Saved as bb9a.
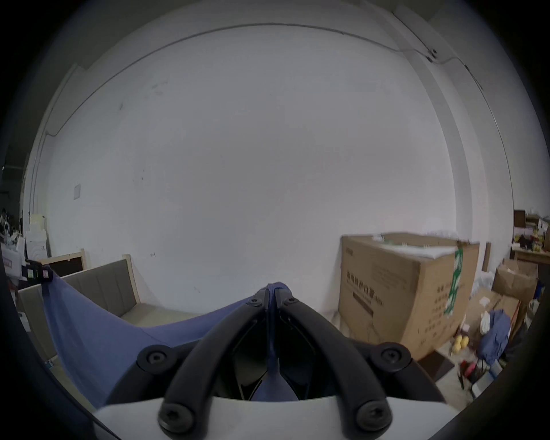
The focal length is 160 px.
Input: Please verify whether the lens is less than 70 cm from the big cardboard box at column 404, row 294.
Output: yes
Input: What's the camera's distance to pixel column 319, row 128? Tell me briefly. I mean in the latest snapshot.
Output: 91.2 cm or so.
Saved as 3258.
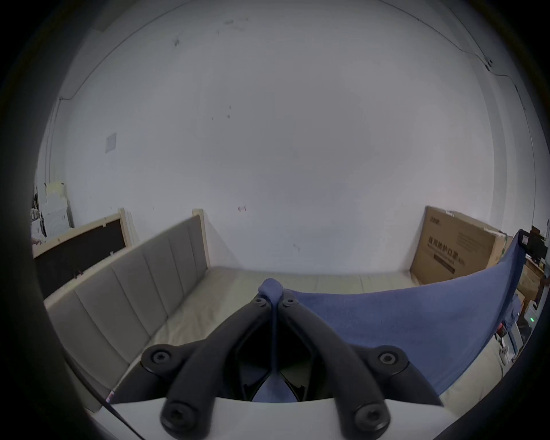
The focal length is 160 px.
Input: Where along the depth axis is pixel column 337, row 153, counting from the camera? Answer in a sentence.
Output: It's about 80.3 cm away.
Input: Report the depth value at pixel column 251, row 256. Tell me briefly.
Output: 102.0 cm from the camera.
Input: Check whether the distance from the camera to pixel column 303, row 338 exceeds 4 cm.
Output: yes
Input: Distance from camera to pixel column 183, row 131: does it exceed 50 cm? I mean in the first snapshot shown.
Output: yes
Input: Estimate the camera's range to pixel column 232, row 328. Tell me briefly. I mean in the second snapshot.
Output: Maybe 6.3 cm.
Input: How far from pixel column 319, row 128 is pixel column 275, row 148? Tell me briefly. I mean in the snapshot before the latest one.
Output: Best guess: 31.4 cm.
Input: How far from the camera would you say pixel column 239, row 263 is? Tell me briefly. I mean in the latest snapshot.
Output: About 104.1 cm.
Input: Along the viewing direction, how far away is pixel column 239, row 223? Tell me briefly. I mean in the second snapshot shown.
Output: Somewhere near 96.7 cm.
